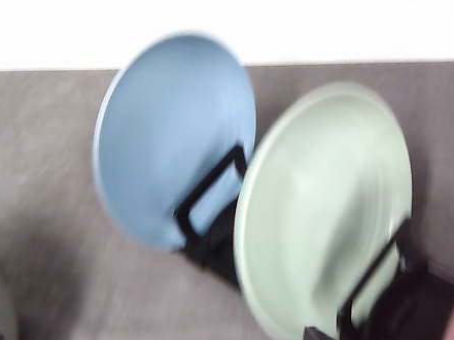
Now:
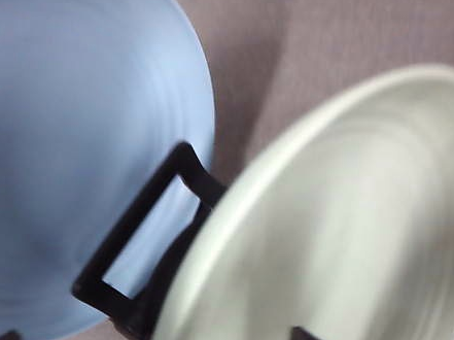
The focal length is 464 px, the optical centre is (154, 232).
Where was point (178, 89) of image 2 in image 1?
[236, 115]
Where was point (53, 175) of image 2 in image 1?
[165, 152]
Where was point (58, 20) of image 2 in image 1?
[184, 69]
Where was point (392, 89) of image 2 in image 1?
[341, 92]
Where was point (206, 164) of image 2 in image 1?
[248, 160]
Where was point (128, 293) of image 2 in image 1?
[197, 228]
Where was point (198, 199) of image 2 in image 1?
[241, 181]
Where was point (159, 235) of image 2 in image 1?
[216, 200]
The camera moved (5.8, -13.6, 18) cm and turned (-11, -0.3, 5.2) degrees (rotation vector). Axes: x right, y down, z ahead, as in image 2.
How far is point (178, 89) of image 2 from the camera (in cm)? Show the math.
Same point in image 1: (236, 115)
Lens distortion: small
Corrected for the turn = (236, 115) rotated by (11, 0.3, -5.2) degrees = (229, 6)
Disparity in y = 6 - 89 = -83 px
Pixels from centre = 6 - 232 = -226 px
Depth = (focal length * move down - pixels from centre * move ahead) / disparity = (464 * (-13.6) - (-226) * 18) / (-83) = (-6310.4 - (-4068)) / (-83) = -2242.4 / (-83) = 27.0 cm
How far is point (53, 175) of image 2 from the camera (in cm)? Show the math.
Same point in image 1: (165, 152)
Lens distortion: small
Corrected for the turn = (165, 152) rotated by (11, 0.3, -5.2) degrees = (156, 55)
Disparity in y = 55 - 175 = -120 px
Pixels from centre = 55 - 232 = -177 px
Depth = (focal length * move down - pixels from centre * move ahead) / disparity = (464 * (-13.6) - (-177) * 18) / (-120) = (-6310.4 - (-3186)) / (-120) = -3124.4 / (-120) = 26.0 cm
